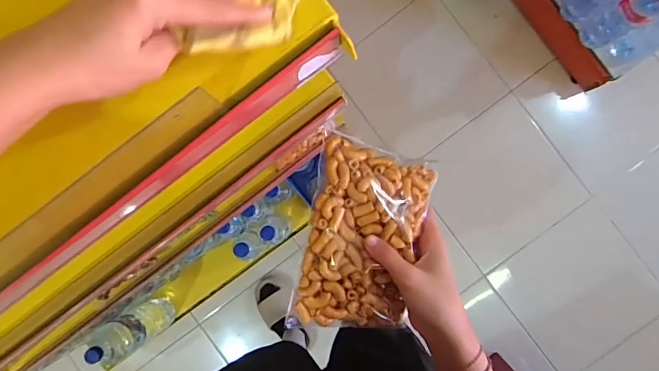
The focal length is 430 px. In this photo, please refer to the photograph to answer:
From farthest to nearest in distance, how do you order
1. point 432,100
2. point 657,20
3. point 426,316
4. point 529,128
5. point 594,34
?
point 432,100
point 529,128
point 594,34
point 657,20
point 426,316

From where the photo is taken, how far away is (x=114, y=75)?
254mm

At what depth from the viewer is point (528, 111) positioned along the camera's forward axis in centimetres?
133.6

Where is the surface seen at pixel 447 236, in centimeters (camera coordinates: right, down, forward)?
(37.9, 16.4, 139.3)

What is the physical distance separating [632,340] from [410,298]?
147.4 centimetres

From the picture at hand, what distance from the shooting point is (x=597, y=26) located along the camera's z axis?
114.3cm

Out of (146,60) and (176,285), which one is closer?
(146,60)

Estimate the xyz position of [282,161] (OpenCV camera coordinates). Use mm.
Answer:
(-84, -43, 785)

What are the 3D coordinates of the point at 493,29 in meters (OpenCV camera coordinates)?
(0.535, -0.511, 1.421)

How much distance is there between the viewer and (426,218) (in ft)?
1.361

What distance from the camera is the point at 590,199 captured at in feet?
4.272

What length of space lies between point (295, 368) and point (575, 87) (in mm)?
1195

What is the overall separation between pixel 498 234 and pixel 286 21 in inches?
57.99

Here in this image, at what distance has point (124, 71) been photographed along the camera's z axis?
0.256 metres

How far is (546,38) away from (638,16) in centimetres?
33.9

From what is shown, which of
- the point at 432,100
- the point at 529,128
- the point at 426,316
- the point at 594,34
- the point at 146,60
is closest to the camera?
the point at 146,60

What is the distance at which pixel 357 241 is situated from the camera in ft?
1.302

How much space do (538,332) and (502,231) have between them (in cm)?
42.4

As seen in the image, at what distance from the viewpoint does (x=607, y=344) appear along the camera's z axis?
1505mm

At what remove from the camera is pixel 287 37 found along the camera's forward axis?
0.949ft

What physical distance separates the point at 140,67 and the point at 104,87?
0.024m

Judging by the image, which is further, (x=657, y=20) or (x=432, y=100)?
(x=432, y=100)

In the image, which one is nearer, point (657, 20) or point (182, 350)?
point (657, 20)
